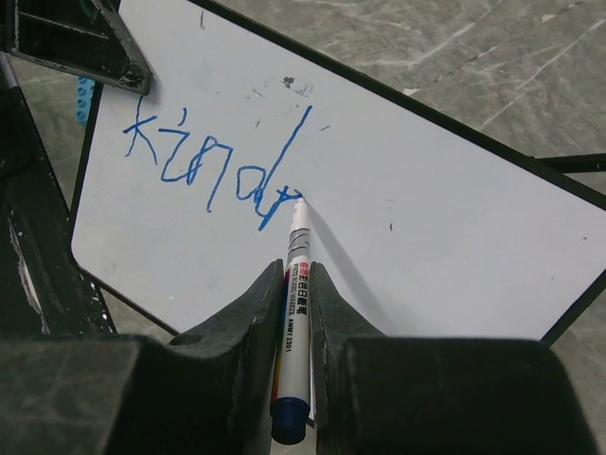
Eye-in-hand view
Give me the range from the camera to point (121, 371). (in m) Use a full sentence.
Relative to the camera, point (121, 371) sits at a depth of 0.033 m.
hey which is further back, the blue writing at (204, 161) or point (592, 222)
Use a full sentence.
Of the pair the blue writing at (204, 161) and point (592, 222), the one farther out is the blue writing at (204, 161).
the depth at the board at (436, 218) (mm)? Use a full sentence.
The board at (436, 218) is at a depth of 179 mm.
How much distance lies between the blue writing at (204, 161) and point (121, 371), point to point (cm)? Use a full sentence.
The distance of the blue writing at (204, 161) from point (121, 371) is about 19.5 cm.
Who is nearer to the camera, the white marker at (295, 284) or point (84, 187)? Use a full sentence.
Checking the white marker at (295, 284) against point (84, 187), the one with less depth is the white marker at (295, 284).
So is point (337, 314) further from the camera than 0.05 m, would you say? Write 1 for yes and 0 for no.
1
